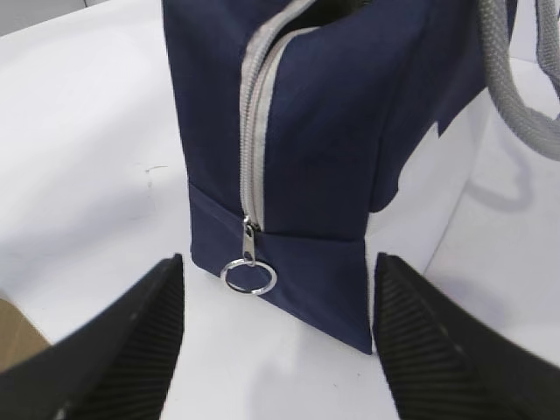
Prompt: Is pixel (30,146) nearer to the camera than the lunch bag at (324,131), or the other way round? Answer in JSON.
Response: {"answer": "lunch bag at (324,131)"}

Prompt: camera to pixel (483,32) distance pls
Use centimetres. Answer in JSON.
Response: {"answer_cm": 17.4}

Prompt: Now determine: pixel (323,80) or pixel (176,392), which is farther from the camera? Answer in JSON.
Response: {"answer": "pixel (176,392)"}

